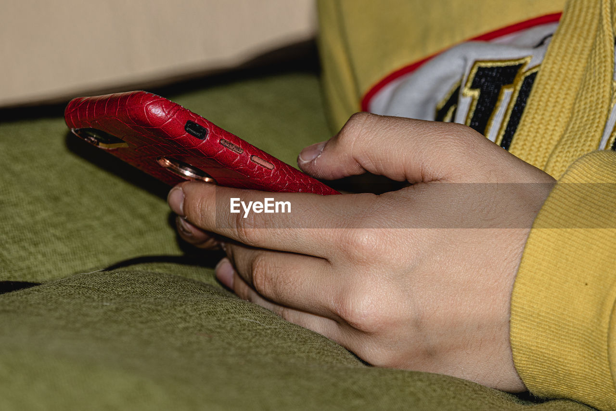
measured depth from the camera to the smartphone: 32.2cm
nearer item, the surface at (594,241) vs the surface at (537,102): the surface at (594,241)
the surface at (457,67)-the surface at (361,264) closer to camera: the surface at (361,264)
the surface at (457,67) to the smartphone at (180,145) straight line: 17.4cm
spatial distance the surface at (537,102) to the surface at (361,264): 13.0cm
